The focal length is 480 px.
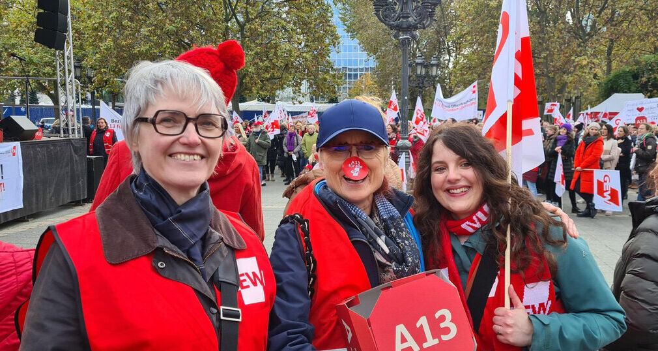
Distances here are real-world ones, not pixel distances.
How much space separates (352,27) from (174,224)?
3921cm

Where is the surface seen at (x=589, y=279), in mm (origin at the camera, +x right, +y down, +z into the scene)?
(1045, 416, 1923)

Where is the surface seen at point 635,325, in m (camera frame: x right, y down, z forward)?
(1.39, 0.68, 2.18)

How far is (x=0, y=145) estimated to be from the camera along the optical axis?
807cm

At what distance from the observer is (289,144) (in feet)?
50.6

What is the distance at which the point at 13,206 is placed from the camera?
8391mm

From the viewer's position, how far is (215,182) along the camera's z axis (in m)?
2.68

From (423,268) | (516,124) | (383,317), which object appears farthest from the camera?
(516,124)

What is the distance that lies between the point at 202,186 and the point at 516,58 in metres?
1.72

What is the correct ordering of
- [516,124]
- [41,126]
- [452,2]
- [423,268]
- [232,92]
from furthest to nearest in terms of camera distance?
[452,2] > [41,126] > [232,92] > [516,124] > [423,268]

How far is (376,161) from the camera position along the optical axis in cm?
201

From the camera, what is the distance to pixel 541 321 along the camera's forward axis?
1879mm

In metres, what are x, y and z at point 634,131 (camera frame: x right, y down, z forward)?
(8.99, -1.29, 14.11)

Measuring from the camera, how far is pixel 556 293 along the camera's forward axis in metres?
2.02

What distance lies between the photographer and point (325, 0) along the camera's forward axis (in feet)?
69.2

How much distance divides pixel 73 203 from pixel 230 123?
11.0 m

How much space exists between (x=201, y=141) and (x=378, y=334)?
0.80 meters

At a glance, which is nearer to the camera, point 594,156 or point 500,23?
point 500,23

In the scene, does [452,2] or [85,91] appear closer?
[85,91]

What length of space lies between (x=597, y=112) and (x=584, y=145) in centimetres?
1619

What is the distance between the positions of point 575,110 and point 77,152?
3035 centimetres

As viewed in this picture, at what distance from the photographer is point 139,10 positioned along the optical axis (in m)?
19.2

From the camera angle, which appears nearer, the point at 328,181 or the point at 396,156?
the point at 328,181
